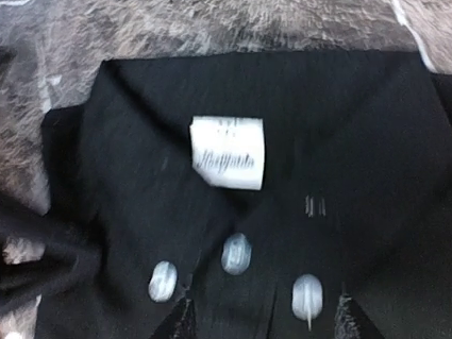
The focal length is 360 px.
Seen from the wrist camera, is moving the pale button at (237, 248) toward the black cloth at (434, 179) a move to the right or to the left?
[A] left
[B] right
B
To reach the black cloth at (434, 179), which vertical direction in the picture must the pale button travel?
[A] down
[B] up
B
